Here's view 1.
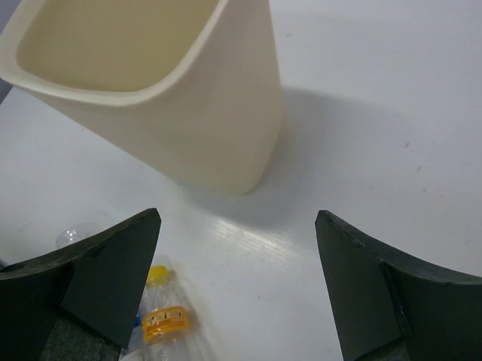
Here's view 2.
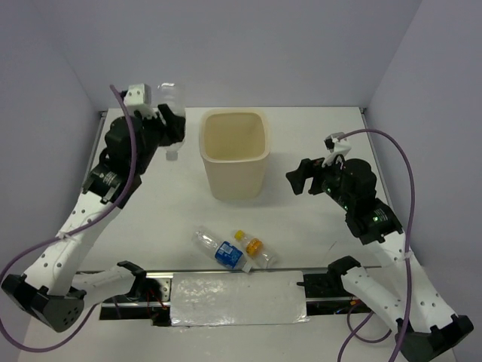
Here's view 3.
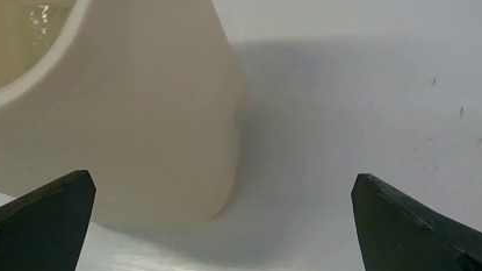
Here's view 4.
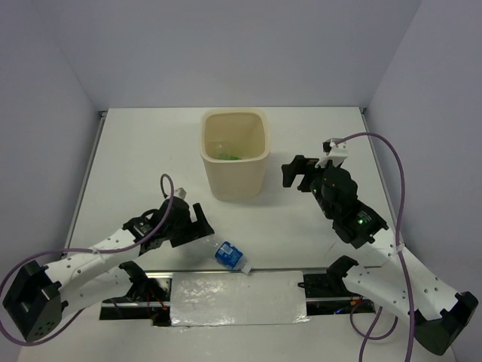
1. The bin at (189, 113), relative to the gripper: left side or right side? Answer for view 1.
The answer is left.
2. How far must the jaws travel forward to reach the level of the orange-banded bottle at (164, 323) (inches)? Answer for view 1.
Something like 0.4 inches.
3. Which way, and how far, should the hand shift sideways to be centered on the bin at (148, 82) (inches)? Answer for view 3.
Looks like 1.8 inches to the left.
